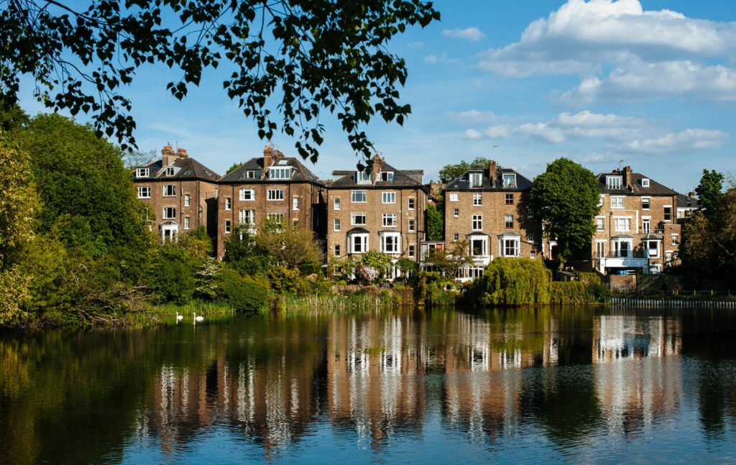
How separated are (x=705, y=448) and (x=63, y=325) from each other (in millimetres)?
38109

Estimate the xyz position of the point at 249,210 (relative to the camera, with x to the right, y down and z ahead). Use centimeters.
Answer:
(-1278, -232, 7925)

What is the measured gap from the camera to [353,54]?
10625mm

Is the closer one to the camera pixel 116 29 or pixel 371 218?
pixel 116 29

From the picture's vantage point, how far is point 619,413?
21.1 m

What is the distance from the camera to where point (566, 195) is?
7375 centimetres

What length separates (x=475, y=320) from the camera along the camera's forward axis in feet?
167

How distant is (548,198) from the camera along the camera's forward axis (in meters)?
74.6

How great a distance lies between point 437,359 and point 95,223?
91.0ft

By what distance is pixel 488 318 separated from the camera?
5353 centimetres

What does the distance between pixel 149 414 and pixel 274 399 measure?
3.80 m

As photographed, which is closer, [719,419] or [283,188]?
[719,419]

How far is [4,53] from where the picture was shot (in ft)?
39.8

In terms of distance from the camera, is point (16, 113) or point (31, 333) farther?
point (16, 113)

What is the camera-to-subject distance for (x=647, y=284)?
74.1 m

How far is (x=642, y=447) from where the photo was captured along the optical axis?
17.6 meters

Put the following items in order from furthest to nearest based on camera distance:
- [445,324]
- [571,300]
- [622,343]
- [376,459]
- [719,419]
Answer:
[571,300], [445,324], [622,343], [719,419], [376,459]

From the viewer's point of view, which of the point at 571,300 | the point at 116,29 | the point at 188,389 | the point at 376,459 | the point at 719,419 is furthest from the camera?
the point at 571,300

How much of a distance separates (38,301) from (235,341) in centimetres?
1203

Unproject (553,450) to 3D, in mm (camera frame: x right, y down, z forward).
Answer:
(4374, 5144, 17359)

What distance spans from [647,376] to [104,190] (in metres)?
36.3

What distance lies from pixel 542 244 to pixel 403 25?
70.0 metres

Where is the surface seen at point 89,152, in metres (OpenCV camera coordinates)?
(-20.53, -5.93, 54.34)
